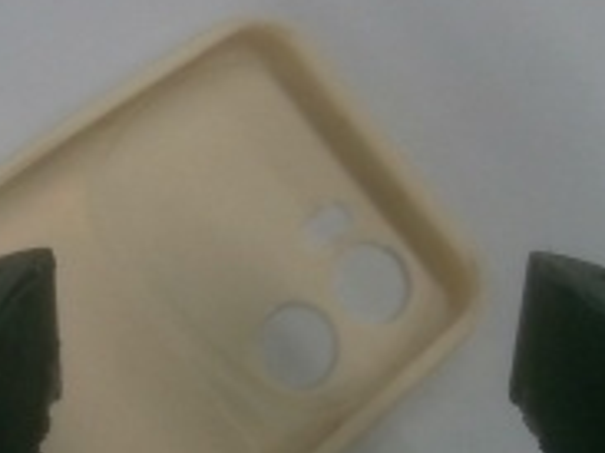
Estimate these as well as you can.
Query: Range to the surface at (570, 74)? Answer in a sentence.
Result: The surface at (570, 74) appears at a camera distance of 171 millimetres.
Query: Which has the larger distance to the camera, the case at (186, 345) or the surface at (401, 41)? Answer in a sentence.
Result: Ranking the case at (186, 345) and the surface at (401, 41) by depth, the farther comes out as the surface at (401, 41).
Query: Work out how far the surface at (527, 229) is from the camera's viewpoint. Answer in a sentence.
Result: The z-distance from the camera to the surface at (527, 229) is 162 millimetres.
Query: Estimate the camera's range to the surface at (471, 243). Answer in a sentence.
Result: Measured from the camera, the surface at (471, 243) is 158 millimetres away.
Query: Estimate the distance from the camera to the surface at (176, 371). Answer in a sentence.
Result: In camera coordinates, the surface at (176, 371) has a depth of 139 millimetres.
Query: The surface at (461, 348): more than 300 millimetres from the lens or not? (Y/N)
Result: N.
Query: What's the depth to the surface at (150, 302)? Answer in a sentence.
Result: Relative to the camera, the surface at (150, 302) sits at a depth of 139 millimetres.
